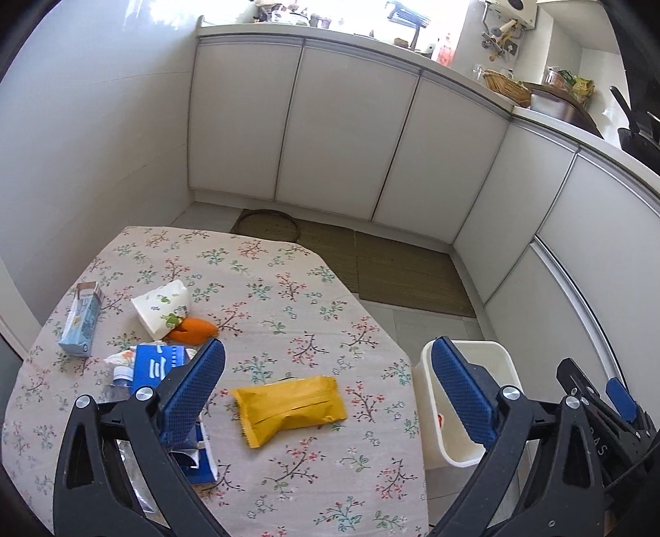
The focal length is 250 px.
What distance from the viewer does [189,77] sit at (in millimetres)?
630

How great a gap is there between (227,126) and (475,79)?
1.218 metres

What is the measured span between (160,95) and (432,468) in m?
1.120

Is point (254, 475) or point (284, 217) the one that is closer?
point (254, 475)

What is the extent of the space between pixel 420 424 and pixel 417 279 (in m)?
0.711

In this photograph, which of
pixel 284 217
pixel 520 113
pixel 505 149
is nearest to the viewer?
pixel 520 113

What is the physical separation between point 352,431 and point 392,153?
2.840 feet

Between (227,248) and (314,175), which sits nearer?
(227,248)

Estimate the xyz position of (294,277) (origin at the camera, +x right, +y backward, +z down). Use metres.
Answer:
(-0.062, -0.435, 0.015)

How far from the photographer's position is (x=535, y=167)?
1.886ft

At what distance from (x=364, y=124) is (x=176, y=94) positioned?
681 mm

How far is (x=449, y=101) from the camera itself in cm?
68.8

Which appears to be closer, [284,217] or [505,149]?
[505,149]

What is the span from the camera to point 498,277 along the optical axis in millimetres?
728

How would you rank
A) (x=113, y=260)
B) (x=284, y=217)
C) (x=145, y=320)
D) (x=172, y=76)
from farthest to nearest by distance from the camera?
1. (x=284, y=217)
2. (x=172, y=76)
3. (x=113, y=260)
4. (x=145, y=320)

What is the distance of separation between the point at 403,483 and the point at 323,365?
19.3cm

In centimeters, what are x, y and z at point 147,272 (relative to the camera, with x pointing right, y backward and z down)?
(-31.0, -35.3, 0.7)

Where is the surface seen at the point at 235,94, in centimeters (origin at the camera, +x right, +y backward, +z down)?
(-33.2, -70.5, -61.2)

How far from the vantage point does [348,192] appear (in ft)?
3.145

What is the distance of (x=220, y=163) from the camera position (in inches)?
34.82

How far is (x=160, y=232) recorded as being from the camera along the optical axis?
0.434 metres

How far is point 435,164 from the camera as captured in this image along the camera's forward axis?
849 millimetres

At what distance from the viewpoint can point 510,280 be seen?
666 millimetres
